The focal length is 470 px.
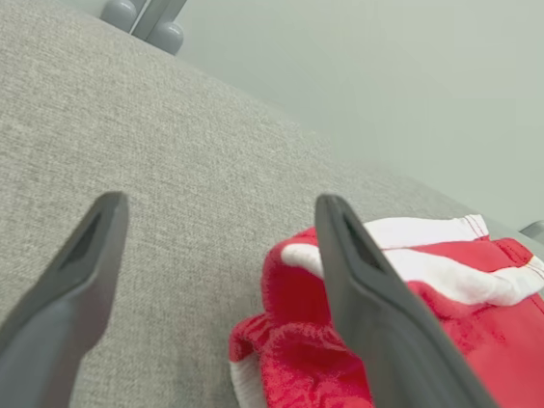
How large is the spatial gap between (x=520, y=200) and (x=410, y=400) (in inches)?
42.89

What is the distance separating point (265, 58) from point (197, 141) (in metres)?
0.462

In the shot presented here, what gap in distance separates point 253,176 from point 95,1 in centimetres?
43.8

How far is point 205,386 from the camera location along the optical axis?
149 mm

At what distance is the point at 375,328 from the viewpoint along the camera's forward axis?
3.16 inches

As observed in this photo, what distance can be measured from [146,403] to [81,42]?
7.13 inches

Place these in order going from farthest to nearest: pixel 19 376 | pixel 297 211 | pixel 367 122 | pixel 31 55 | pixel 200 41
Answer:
pixel 367 122, pixel 200 41, pixel 297 211, pixel 31 55, pixel 19 376

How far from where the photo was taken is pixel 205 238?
0.189 m

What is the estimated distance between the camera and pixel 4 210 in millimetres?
138

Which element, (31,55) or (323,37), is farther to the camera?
(323,37)

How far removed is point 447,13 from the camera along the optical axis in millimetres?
658

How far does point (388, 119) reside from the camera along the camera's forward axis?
2.588ft

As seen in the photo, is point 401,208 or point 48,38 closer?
point 48,38

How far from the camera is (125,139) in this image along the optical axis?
19.6 cm

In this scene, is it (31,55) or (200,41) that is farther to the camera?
(200,41)

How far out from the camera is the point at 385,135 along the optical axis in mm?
816

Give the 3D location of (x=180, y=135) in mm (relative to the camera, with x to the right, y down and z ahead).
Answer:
(-44, -34, 225)

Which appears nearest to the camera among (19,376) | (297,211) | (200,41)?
(19,376)

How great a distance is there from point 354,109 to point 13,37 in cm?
61.9

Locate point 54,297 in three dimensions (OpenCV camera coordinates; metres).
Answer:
(-0.035, 0.015, 0.072)

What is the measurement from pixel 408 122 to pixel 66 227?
0.727 metres

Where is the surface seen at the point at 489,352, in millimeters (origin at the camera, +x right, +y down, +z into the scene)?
(116, 80, 273)

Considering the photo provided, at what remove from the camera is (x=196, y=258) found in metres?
0.179
